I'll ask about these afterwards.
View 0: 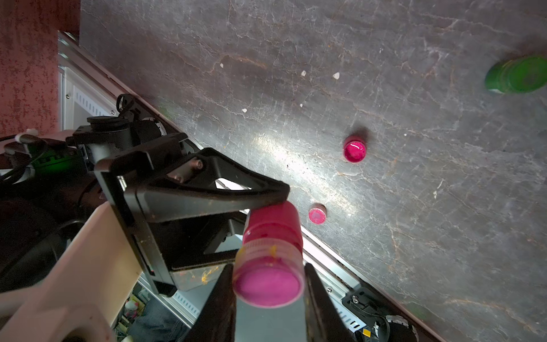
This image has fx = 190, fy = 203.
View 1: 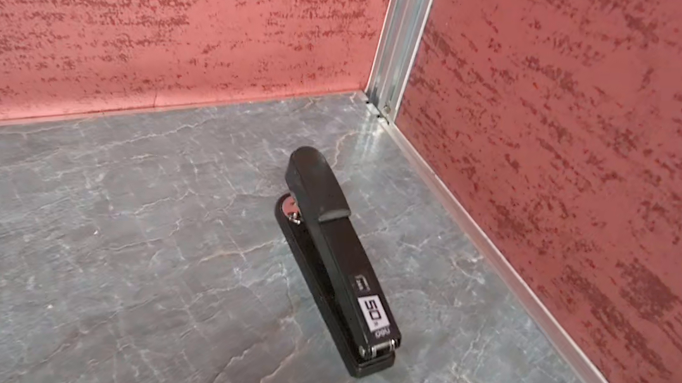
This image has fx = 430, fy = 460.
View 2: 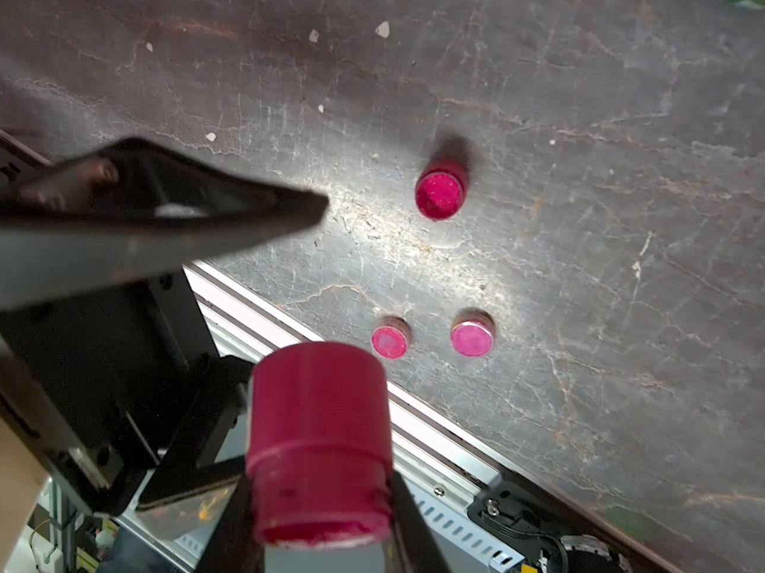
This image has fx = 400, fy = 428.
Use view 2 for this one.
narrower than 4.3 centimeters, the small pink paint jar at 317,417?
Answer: Yes
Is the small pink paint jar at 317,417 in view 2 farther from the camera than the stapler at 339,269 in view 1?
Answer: No
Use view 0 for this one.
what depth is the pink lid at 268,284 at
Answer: 8.2 centimeters
